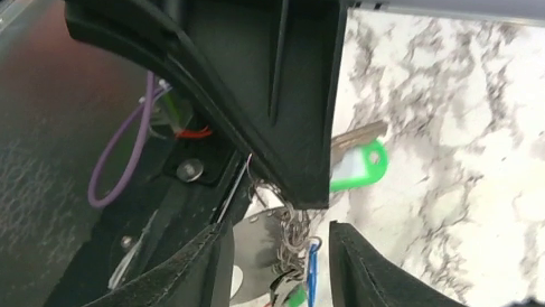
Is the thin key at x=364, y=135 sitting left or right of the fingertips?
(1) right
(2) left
1
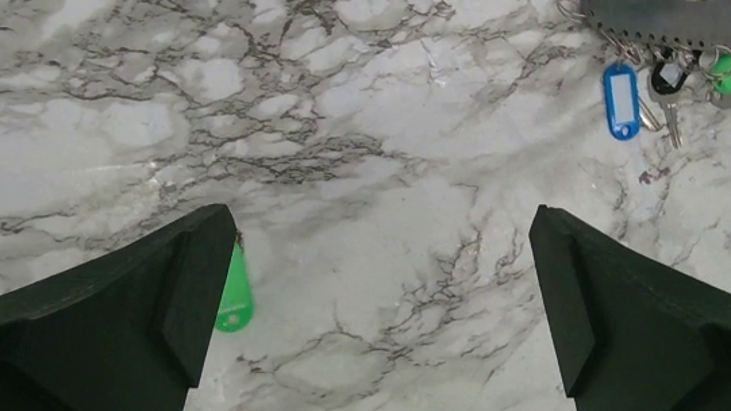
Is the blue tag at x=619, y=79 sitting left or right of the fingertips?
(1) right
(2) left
1
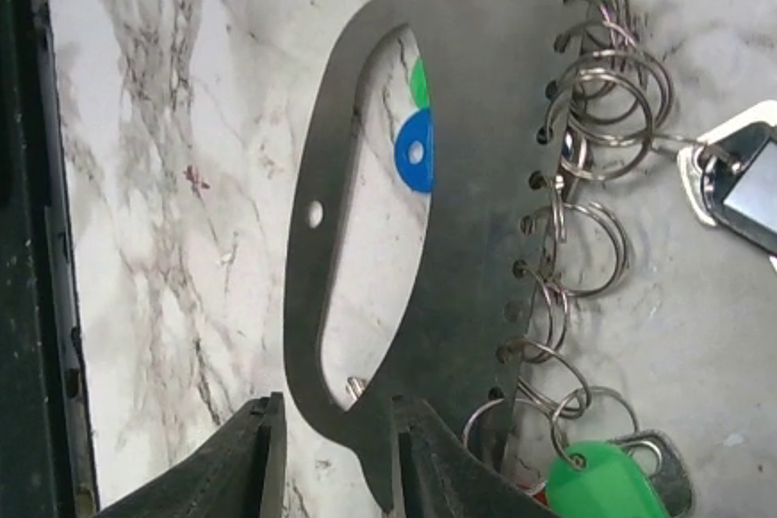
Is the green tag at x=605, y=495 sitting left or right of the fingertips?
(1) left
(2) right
2
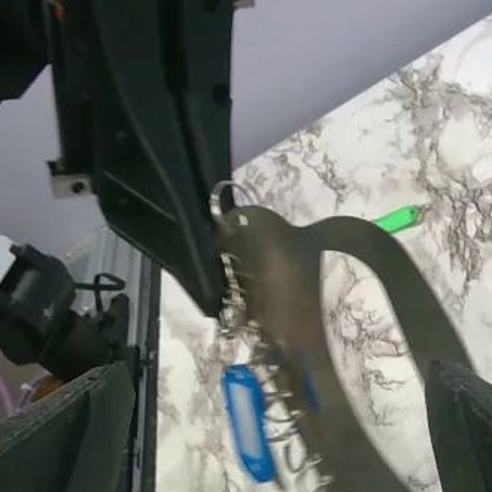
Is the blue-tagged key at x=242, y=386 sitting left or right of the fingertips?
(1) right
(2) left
2
